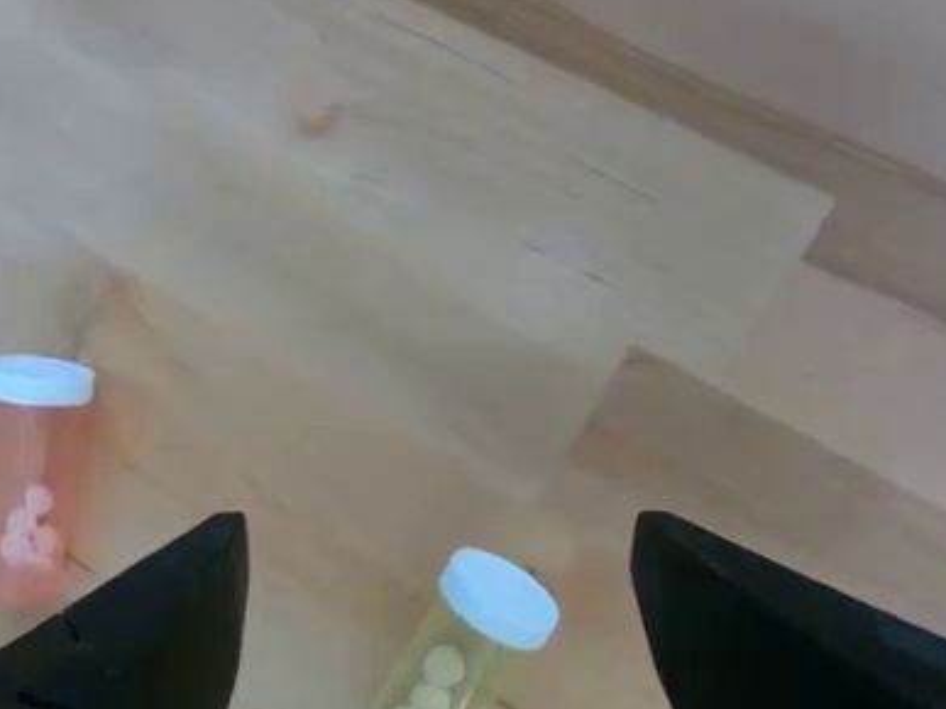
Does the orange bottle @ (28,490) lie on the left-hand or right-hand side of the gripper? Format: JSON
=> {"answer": "left"}
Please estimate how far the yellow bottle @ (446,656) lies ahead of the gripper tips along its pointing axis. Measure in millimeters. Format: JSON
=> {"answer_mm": 61}
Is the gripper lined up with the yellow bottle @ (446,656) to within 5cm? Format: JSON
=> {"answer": false}
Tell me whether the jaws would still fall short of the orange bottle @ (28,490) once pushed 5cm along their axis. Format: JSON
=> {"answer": true}
